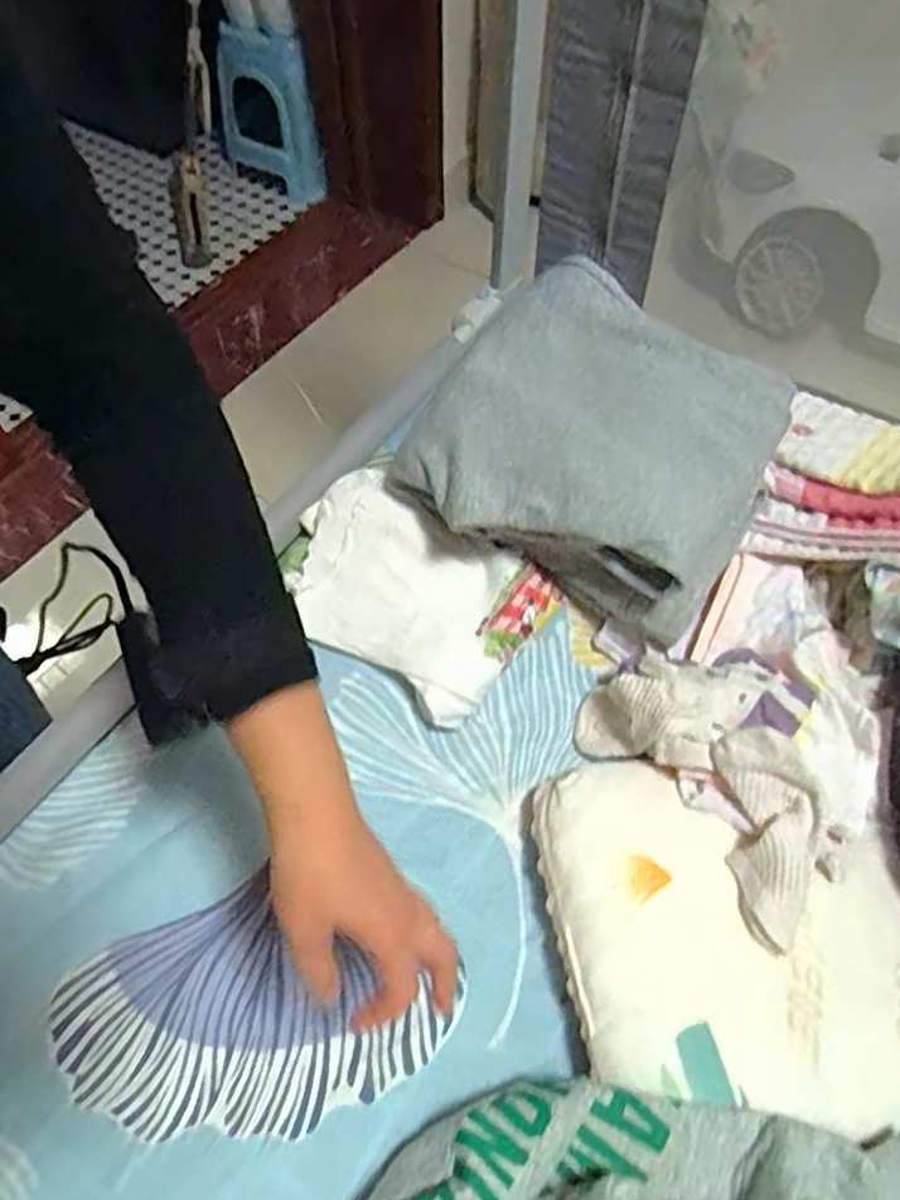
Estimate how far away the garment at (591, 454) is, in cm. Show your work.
Edges: (454, 361), (750, 527)
Physical size ≈ 27.3 cm
Apparent size = √((750 − 454)² + (527 − 361)²) = 339 px
Focal length ≈ 750 px
Distance from the camera = focal length × physical size ÷ apparent size = 750 × 27.3 ÷ 339 = 60.4 cm
